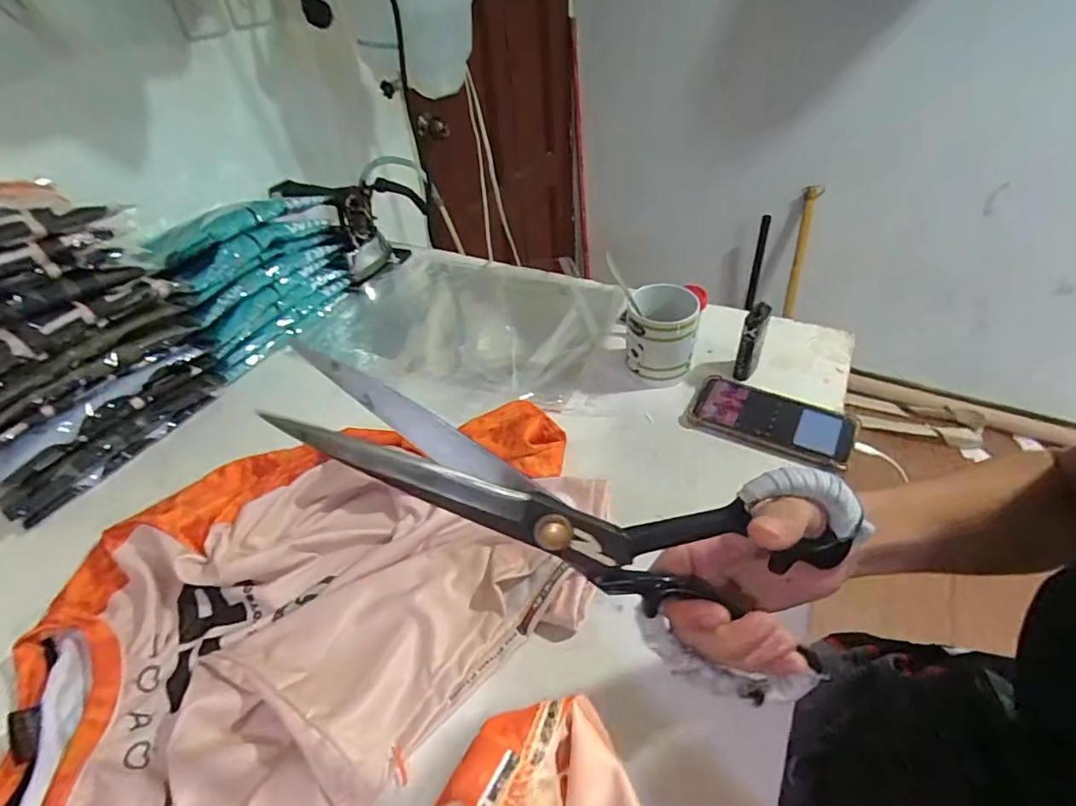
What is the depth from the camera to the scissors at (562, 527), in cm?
25.0
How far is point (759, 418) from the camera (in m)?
0.56
